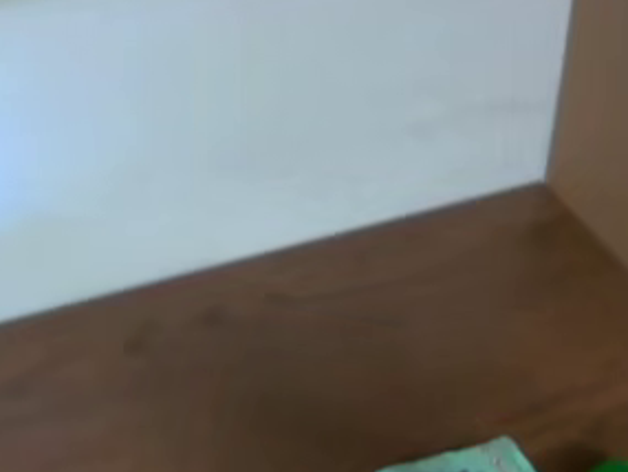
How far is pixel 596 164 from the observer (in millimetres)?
842

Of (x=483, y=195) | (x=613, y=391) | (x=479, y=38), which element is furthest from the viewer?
(x=483, y=195)

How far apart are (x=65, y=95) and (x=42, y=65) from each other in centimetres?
3.6

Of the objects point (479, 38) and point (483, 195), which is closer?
point (479, 38)

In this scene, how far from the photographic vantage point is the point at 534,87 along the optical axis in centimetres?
86.2

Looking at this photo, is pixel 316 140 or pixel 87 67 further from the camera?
pixel 316 140

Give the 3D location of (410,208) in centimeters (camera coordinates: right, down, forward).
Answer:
(12.0, -3.4, 91.6)

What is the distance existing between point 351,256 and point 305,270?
5.9 cm

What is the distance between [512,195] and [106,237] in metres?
0.515

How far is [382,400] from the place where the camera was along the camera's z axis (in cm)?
70.3

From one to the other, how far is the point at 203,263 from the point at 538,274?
38.6 centimetres

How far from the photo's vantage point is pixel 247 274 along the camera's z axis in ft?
2.781

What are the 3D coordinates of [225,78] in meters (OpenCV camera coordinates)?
(-0.088, -0.155, 0.712)

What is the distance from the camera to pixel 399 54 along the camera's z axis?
2.521 ft

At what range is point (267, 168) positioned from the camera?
0.797m

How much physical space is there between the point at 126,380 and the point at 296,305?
8.06 inches

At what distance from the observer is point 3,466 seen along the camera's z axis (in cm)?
65.3

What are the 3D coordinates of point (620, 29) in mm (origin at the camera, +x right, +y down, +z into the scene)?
(302, -203, 745)

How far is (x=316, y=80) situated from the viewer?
2.466 ft

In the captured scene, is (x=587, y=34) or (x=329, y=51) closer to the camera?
(x=329, y=51)

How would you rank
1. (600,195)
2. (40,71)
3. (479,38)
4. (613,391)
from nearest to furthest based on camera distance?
1. (40,71)
2. (613,391)
3. (479,38)
4. (600,195)

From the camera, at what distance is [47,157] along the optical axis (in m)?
0.694

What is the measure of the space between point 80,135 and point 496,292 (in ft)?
1.566
